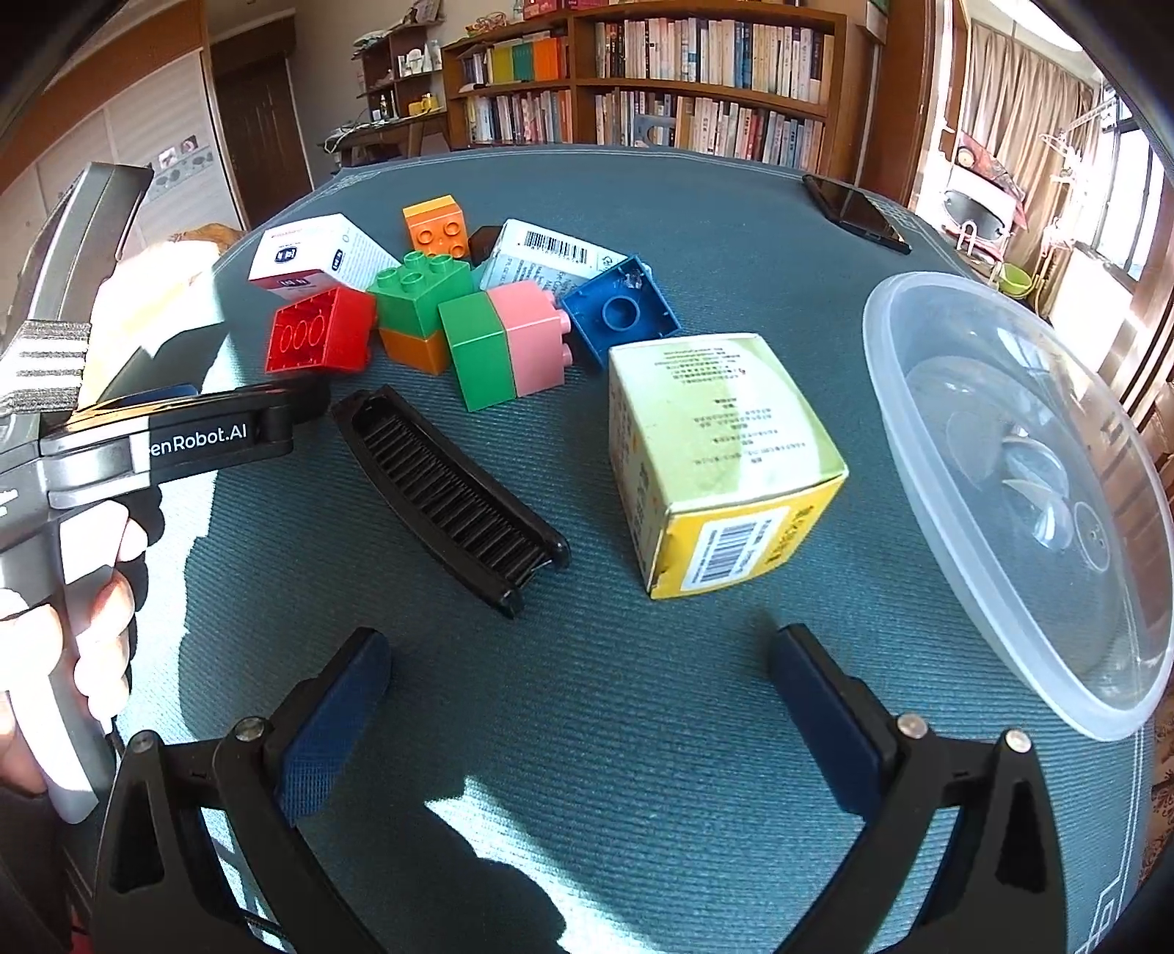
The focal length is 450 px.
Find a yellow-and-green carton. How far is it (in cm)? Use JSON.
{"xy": [716, 456], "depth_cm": 8.6}
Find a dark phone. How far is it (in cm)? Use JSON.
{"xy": [855, 206], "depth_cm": 29.2}
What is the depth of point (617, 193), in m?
0.289
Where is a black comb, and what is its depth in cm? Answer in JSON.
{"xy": [452, 489], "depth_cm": 12.5}
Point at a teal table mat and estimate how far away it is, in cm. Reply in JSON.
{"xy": [661, 734], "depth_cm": 9.7}
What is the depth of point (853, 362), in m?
0.166
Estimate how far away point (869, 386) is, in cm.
15.7
